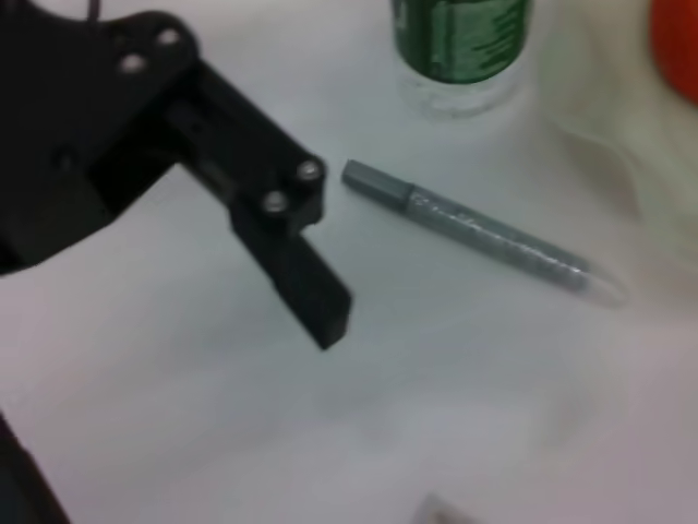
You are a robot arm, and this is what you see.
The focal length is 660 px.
the grey pen-shaped art knife longest dimension (inches) ... 5
camera range to the grey pen-shaped art knife (inches) ... 11
